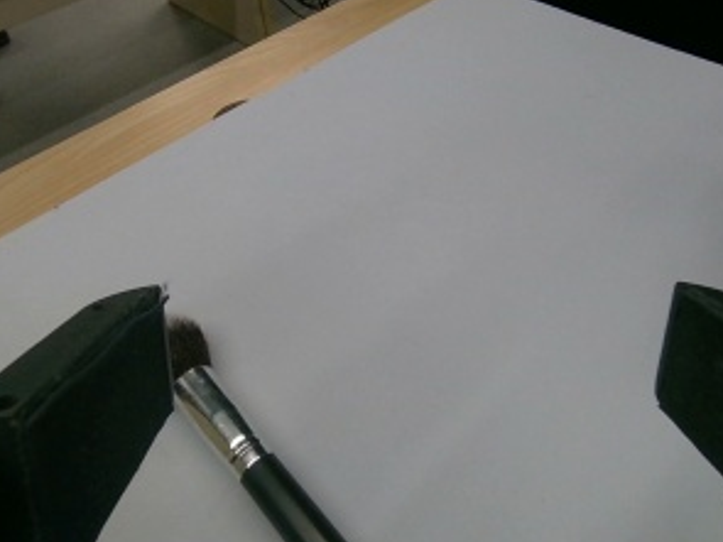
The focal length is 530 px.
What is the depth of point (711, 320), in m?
0.070
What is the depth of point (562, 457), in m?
0.211
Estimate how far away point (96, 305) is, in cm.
8.7
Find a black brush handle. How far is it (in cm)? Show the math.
Position in the image: (314, 538)
Edge pixels: (282, 536), (316, 508)
Apparent size = sqrt((316 - 282)**2 + (536 - 508)**2) = 44 px
True size ~ 1.5 cm
Distance from the camera = focal length * true size / apparent size = 530 * 1.5 / 44 = 18.1 cm
